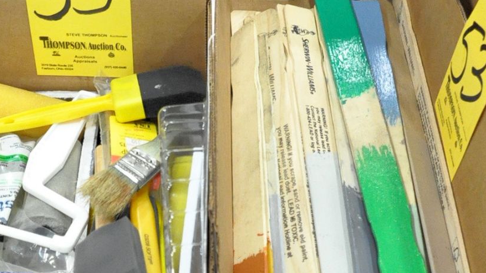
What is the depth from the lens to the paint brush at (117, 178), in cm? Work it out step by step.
Edge pixels: (83, 196), (159, 142)
Real size parallel to the image plane ≈ 11.2 cm
Size in pixels = √((159 − 83)² + (196 − 142)²) = 93 px
Focal length ≈ 810 px
Depth = focal length × real size / size in pixels = 810 × 11.2 / 93 = 97.5 cm
